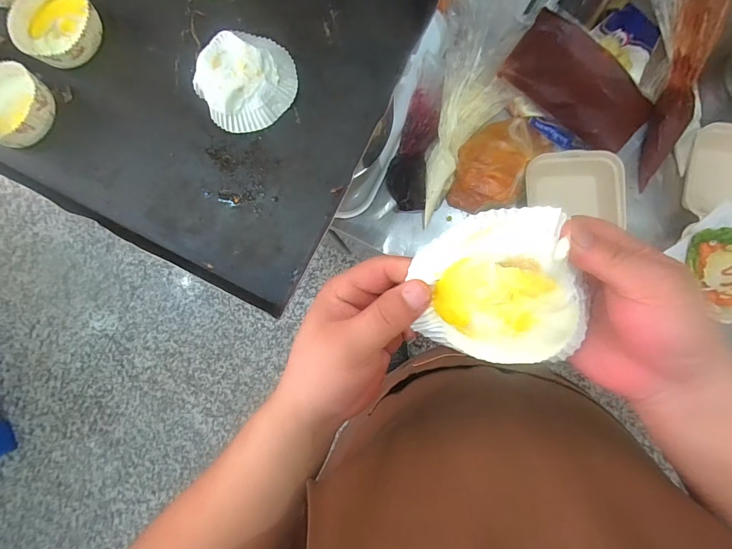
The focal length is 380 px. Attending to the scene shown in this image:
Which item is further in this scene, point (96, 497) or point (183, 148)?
point (96, 497)

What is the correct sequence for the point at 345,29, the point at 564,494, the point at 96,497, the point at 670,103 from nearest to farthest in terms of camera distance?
1. the point at 564,494
2. the point at 345,29
3. the point at 670,103
4. the point at 96,497

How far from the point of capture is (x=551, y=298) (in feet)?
0.70

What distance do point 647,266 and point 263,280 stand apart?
334mm

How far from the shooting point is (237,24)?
0.45m

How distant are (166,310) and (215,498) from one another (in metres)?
1.43

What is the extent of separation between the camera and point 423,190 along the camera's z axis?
621mm

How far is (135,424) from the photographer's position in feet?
4.88

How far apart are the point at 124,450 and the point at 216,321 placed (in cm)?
61.7

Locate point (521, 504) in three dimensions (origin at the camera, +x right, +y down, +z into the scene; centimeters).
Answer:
(8.7, 12.9, 21.0)

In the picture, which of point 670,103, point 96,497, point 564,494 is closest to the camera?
point 564,494

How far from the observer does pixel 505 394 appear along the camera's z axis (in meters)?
0.30

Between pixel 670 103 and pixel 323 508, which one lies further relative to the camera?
pixel 670 103

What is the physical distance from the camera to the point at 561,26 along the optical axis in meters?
0.60

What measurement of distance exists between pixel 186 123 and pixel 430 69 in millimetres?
382

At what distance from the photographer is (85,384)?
152.8 cm

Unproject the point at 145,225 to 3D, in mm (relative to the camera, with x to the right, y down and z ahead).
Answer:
(-248, -55, 424)

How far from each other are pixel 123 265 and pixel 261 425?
1594 mm

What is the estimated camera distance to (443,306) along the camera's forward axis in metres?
0.25

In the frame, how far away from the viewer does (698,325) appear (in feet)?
0.70

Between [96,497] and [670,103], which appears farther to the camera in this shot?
[96,497]

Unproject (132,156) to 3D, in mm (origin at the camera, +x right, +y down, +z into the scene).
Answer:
(-275, -139, 443)

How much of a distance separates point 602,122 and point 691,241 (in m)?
0.23
